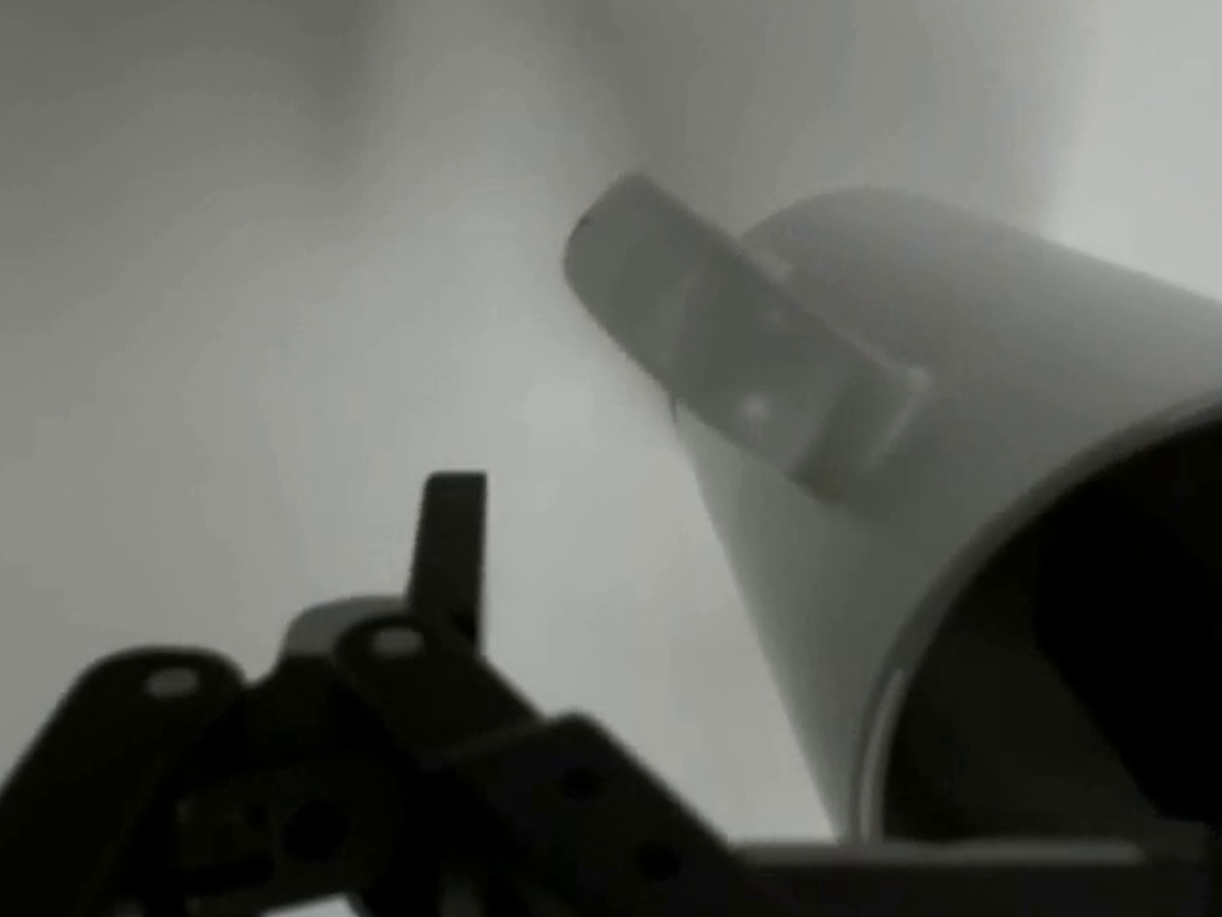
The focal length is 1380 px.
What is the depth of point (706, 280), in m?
0.150
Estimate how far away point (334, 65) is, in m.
0.227
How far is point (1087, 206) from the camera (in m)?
0.249
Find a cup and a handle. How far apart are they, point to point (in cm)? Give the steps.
Cup: at (1083, 391), depth ≈ 14.7 cm
Handle: at (747, 359), depth ≈ 14.6 cm
Offset in the image plane ≈ 3.6 cm
Depth offset = 14.7 - 14.6 = 0.1 cm
Distance = sqrt(offset in the image plane^2 + depth offset^2) = sqrt(3.6^2 + 0.1^2) = 3.6 cm
